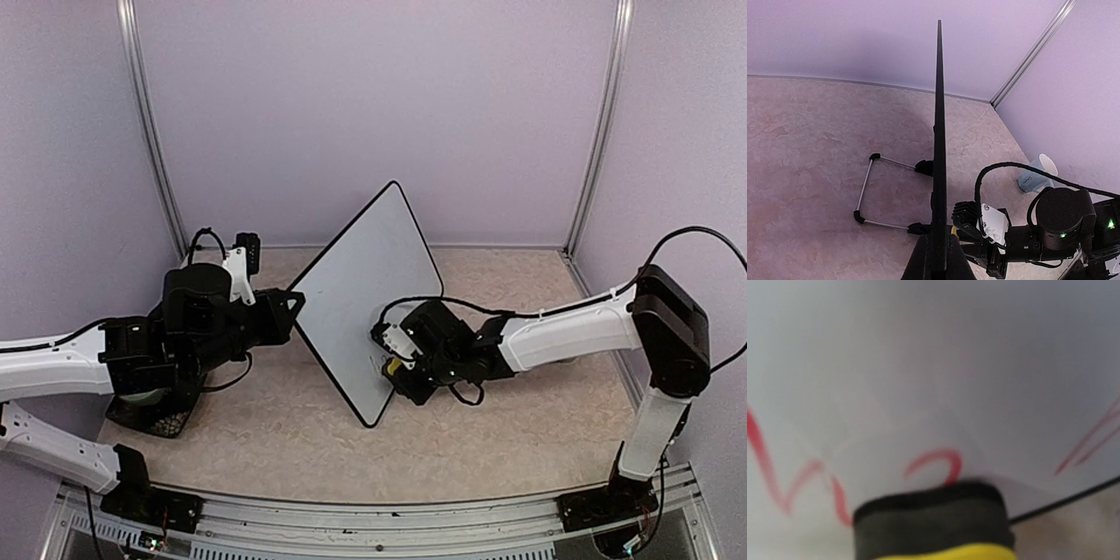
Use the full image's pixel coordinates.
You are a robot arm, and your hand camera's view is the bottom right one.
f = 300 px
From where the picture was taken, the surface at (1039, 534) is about 5.3 inches away.
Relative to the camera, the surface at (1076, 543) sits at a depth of 5.4 inches.
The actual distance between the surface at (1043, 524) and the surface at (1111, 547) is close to 1.7 inches.
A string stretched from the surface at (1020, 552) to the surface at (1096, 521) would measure 1.8 inches.
